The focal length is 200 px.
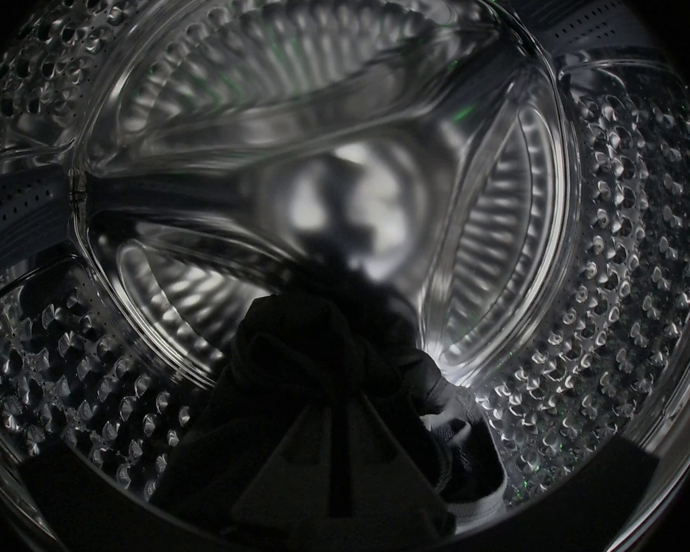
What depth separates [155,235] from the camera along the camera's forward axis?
10.9cm

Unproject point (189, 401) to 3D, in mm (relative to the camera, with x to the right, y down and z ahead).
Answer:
(-161, 132, 153)

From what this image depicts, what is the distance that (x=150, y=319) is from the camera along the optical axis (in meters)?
0.142

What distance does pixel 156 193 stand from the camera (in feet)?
0.312

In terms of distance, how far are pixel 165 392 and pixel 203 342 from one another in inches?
2.83

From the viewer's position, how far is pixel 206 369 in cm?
16.6

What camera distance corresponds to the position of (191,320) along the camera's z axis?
15.4 centimetres

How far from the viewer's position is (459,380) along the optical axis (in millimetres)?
215

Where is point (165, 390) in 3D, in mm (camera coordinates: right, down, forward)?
(-182, 116, 140)

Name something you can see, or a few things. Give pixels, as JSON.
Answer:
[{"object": "drum", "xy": [622, 240]}]

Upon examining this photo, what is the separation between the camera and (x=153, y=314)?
5.60 inches

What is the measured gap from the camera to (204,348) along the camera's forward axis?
165 millimetres
